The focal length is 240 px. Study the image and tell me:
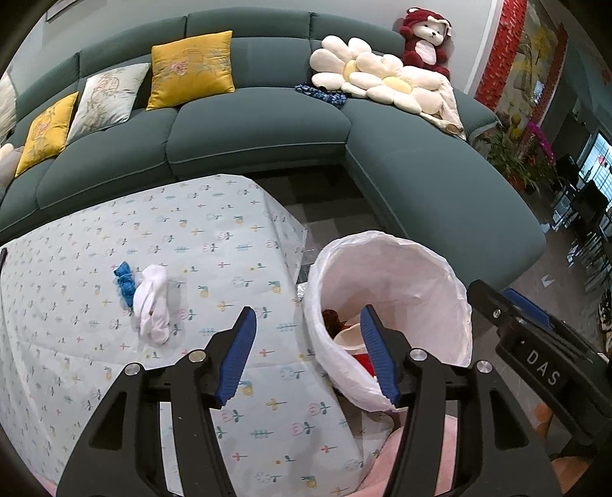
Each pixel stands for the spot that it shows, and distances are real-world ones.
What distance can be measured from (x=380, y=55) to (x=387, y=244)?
4.681 ft

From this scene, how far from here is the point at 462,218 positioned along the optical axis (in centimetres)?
53.6

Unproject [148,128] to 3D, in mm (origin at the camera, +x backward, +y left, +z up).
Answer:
(-659, 607, 457)

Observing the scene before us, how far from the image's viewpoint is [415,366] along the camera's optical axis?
2.73 inches

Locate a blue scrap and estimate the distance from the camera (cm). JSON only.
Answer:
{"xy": [124, 283], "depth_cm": 24.8}

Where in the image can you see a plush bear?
(425, 38)

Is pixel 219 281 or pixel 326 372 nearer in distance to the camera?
pixel 326 372

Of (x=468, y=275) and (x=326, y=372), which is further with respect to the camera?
(x=468, y=275)

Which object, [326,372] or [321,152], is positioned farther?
[321,152]

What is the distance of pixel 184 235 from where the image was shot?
1.101 feet

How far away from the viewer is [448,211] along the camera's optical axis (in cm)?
54.5

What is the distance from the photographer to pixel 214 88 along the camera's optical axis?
0.809 meters

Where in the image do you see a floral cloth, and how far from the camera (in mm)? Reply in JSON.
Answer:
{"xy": [214, 245], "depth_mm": 332}

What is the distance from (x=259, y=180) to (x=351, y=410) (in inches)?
41.15

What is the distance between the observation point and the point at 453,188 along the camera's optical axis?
0.601 m

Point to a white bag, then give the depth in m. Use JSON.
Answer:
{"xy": [413, 268], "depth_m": 0.369}

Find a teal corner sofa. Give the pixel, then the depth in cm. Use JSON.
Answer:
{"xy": [260, 126], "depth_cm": 72.9}

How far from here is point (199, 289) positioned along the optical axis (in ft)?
0.942

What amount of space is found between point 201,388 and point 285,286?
0.242m

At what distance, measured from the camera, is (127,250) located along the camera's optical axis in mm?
304

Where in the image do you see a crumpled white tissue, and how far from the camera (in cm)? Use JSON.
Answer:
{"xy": [153, 310], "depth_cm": 23.0}

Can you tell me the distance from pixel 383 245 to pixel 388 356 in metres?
0.289

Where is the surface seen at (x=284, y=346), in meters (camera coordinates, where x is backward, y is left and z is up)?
(-0.255, 0.027, -0.114)
